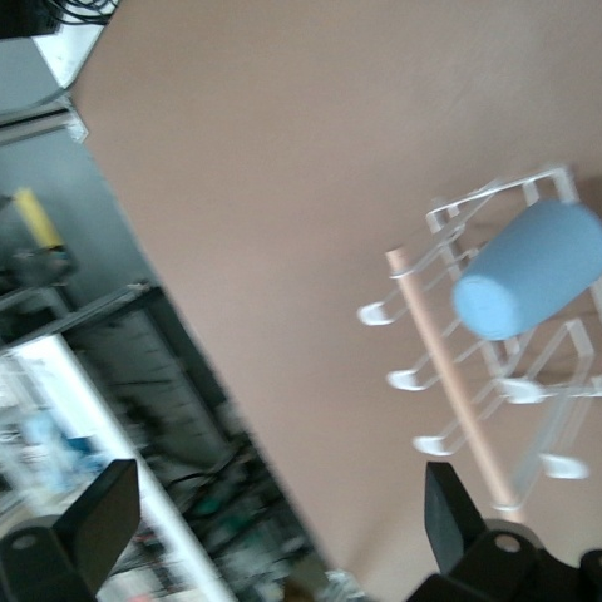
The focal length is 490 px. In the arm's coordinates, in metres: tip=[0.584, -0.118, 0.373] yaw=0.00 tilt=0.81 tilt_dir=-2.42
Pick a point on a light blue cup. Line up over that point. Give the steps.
Light blue cup: pixel (532, 270)
Where the gripper would land: (554, 201)
Offset right in the picture: about 0.013 m, ignoring height (the point only appears left of the landing spot because of the viewpoint)
Offset up in the picture: about -0.020 m
Picture right, in the arm's axes = (cos(yaw), sin(yaw)) = (cos(0.00), sin(0.00)) = (1.000, 0.000)
Picture up, in the arm's axes = (-sin(yaw), cos(yaw)) = (0.000, 1.000)
Move = offset right * picture right + offset up * picture up = 0.013 * (1.000, 0.000) + (-0.020) * (0.000, 1.000) = (0.013, -0.020) m
Goal = tip + move = (0.584, -0.118) + (0.013, -0.020) = (0.597, -0.138) m
Length of the move = sqrt(0.013^2 + (-0.020)^2) = 0.024 m
Already lined up (within 0.02 m)? 0.024 >= 0.02, so no
